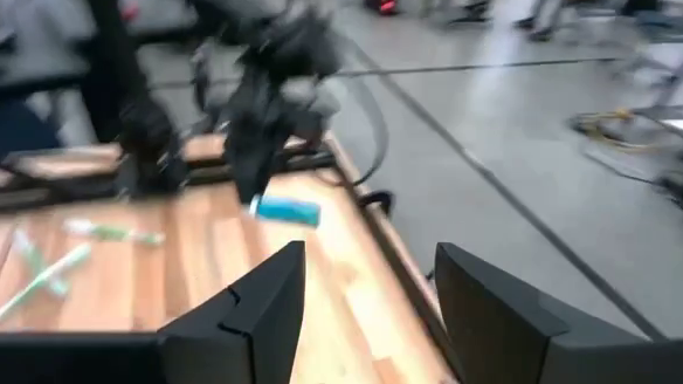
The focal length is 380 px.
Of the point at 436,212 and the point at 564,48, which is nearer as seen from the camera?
the point at 436,212

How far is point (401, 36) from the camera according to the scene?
442.9cm

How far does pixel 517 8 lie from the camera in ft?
18.184

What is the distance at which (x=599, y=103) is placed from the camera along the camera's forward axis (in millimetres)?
3611

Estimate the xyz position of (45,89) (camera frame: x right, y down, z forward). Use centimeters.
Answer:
(-72.6, -25.0, 90.7)

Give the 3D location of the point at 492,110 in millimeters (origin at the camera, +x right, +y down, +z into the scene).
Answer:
(1280, -687, 3222)

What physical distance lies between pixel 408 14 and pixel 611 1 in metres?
2.568

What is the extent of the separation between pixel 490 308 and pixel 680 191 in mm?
3316

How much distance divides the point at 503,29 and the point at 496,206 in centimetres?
387.4

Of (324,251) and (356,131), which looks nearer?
(324,251)

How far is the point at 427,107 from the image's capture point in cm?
312.1

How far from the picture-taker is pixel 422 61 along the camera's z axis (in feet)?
12.690

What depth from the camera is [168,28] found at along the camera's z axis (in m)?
1.029

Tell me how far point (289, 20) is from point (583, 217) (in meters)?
2.411

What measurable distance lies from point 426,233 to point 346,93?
1578 mm

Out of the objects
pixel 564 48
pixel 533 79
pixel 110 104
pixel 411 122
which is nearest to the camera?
pixel 110 104

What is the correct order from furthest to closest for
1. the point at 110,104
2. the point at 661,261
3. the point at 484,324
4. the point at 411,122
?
the point at 411,122 → the point at 661,261 → the point at 110,104 → the point at 484,324

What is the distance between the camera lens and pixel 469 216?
2.120 meters

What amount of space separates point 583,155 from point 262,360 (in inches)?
131.33

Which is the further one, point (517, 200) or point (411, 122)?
point (411, 122)

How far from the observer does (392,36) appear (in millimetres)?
4390

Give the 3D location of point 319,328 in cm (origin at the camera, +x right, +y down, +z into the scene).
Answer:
(-3.1, 19.7, 54.8)

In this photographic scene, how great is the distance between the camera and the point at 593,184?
8.410 feet
